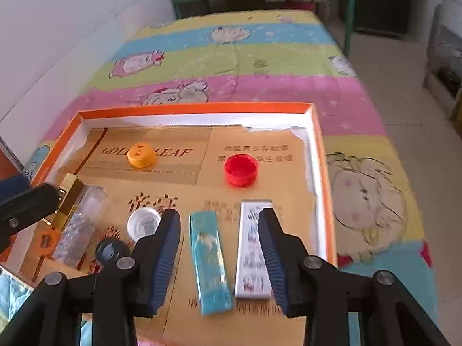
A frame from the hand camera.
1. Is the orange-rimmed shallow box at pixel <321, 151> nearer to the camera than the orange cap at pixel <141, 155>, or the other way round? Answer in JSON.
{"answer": "orange-rimmed shallow box"}
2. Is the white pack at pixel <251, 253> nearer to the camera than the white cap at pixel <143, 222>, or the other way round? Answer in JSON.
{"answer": "white pack"}
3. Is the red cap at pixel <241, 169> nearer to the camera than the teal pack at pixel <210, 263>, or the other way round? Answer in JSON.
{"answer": "teal pack"}
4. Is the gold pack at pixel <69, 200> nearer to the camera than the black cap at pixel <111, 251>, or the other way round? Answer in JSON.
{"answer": "black cap"}
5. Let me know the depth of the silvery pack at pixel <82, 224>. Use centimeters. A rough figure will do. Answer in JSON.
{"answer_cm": 19}
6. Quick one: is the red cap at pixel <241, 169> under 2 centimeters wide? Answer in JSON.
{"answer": false}
